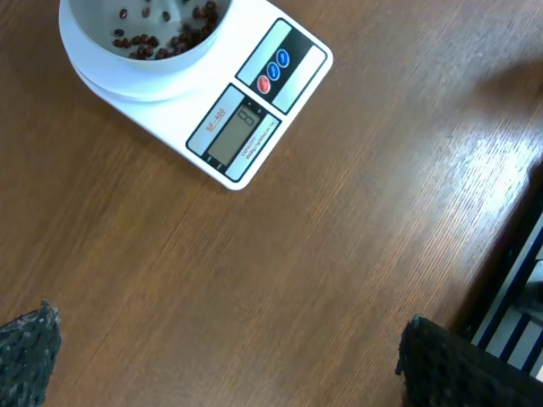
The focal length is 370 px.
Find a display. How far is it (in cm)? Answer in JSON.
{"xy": [241, 124], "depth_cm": 31.5}
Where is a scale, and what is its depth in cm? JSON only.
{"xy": [218, 107], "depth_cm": 31.2}
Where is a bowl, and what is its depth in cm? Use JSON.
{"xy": [156, 26], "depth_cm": 29.9}
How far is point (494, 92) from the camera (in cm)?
33.8
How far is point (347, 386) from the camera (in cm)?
31.6
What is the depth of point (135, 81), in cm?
29.6
